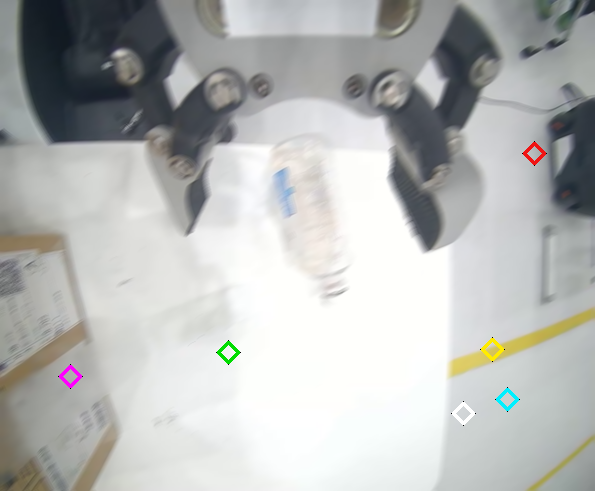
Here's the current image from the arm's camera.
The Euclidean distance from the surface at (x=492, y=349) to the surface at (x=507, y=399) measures 39.9 centimeters.
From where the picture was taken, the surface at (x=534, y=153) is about 120.2 centimeters away.
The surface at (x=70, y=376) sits 18.8 centimeters from the camera.
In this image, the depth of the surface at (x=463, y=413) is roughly 115.6 centimeters.
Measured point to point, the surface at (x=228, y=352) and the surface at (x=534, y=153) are 183.9 centimeters apart.
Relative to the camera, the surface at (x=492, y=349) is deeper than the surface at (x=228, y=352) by 92.5 centimeters.
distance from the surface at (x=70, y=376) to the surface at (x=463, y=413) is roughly 168.4 centimeters
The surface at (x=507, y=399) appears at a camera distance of 124.3 centimeters.
